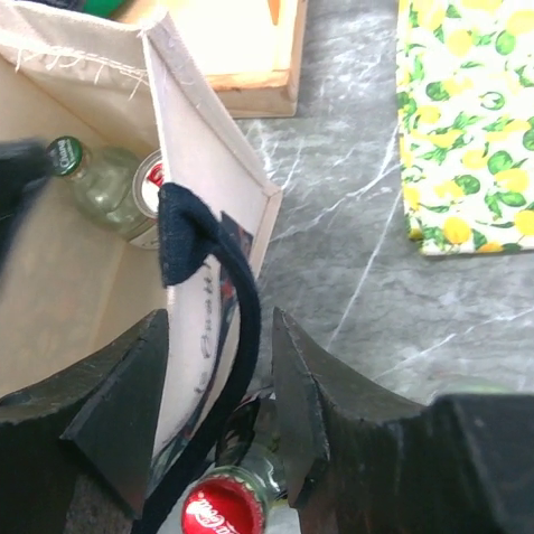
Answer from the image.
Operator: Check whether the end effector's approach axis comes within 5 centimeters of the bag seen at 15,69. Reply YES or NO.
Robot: NO
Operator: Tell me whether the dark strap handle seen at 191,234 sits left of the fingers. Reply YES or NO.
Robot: YES
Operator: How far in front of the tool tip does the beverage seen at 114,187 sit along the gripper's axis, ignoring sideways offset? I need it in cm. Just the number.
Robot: 15.3
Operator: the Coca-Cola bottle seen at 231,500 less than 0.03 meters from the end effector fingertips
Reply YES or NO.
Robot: NO
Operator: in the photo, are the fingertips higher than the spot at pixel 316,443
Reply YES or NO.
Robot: YES
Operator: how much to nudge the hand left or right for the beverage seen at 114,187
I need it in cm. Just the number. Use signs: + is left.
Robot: +7.8
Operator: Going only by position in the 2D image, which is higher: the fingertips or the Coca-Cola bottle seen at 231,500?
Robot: the fingertips
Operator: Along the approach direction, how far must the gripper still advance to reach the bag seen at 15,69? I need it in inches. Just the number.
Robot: 6.7
